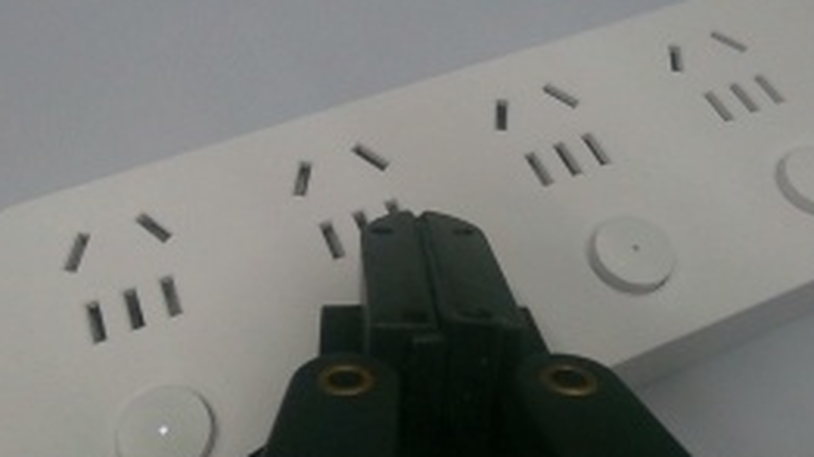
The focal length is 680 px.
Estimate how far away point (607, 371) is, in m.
0.068
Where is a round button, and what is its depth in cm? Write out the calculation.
Pixel: (163, 427)
Opposite edges: (118, 422), (213, 435)
Size in pixels = sqrt((213 - 118)**2 + (435 - 422)**2) = 96 px
Real size ~ 1.5 cm
Distance from the camera = focal length * real size / size in pixels = 680 * 1.5 / 96 = 10.6 cm
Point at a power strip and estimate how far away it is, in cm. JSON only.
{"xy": [709, 160], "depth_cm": 13.0}
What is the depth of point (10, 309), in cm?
11.3
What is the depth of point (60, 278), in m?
0.116
